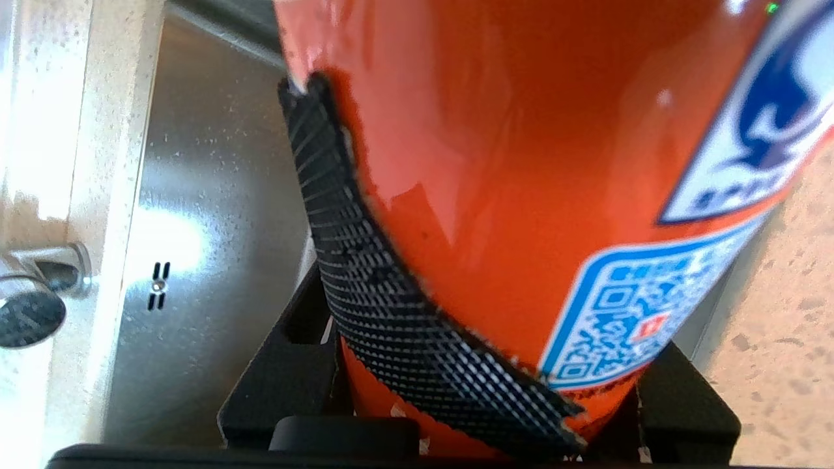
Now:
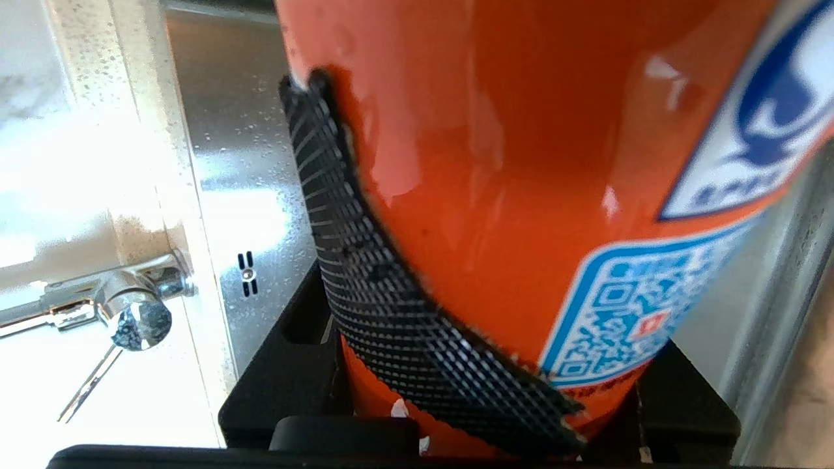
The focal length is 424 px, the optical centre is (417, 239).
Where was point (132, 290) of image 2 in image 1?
[22, 277]
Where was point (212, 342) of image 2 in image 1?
[89, 356]
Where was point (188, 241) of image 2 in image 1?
[106, 237]
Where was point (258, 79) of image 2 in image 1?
[231, 100]
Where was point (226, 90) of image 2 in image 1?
[198, 101]
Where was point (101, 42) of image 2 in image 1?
[67, 14]
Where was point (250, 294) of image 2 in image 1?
[154, 308]
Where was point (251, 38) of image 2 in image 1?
[237, 63]
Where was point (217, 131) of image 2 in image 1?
[176, 136]
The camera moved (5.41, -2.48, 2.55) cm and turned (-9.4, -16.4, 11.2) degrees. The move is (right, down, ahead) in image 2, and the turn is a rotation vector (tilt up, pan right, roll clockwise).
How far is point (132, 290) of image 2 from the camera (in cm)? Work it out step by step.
Match in image 1: (22, 277)
Lens distortion: small
Without the rotation = (22, 277) rotated by (9.4, 16.4, -11.2) degrees = (213, 258)
Disparity in x = 213 - 132 = 81 px
Pixels from centre = 213 - 417 = -204 px
Depth = (focal length * move right - pixels from centre * move ahead) / disparity = (424 * 5.41 - (-204) * 2.55) / 81 = (2293.84 - (-520.2)) / 81 = 2814.04 / 81 = 34.7 cm
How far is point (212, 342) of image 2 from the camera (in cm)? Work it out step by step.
Match in image 1: (89, 356)
Lens distortion: small
Without the rotation = (89, 356) rotated by (9.4, 16.4, -11.2) degrees = (275, 312)
Disparity in x = 275 - 212 = 63 px
Pixels from centre = 275 - 417 = -142 px
Depth = (focal length * move right - pixels from centre * move ahead) / disparity = (424 * 5.41 - (-142) * 2.55) / 63 = (2293.84 - (-362.1)) / 63 = 2655.94 / 63 = 42.2 cm
